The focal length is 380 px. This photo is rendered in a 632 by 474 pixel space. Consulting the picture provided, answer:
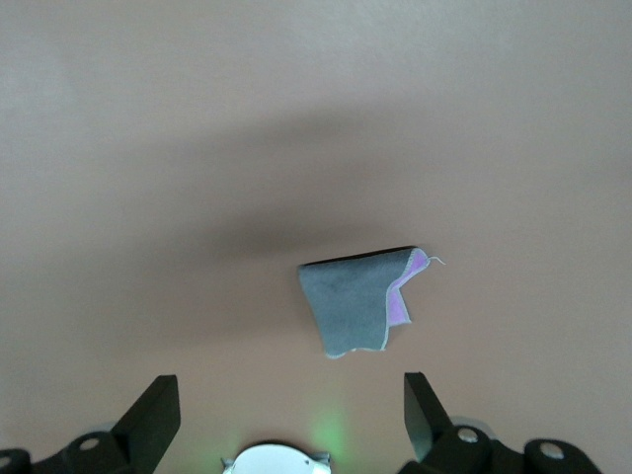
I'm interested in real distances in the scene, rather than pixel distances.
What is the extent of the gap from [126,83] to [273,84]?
0.161 metres

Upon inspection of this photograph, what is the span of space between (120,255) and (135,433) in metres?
0.440

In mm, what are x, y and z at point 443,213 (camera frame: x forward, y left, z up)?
(459, -151, 30)

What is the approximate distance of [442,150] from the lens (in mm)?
427

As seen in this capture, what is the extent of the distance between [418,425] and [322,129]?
0.351 metres

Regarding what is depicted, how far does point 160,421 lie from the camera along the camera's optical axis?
131 millimetres

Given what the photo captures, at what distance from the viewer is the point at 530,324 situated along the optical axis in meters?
0.516

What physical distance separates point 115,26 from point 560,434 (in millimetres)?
819

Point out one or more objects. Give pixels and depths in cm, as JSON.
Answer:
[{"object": "towel", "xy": [354, 301], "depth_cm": 48.7}]

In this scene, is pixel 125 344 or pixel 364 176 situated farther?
pixel 125 344

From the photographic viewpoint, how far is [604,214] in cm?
44.6

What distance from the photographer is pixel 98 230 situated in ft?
1.604

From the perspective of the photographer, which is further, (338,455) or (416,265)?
(338,455)

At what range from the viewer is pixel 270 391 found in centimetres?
58.8

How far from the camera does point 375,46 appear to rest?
1.265 ft

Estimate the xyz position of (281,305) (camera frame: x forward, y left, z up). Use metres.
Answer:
(0.524, 0.050, -0.092)

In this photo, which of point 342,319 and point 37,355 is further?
point 37,355

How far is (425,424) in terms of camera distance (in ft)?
0.386
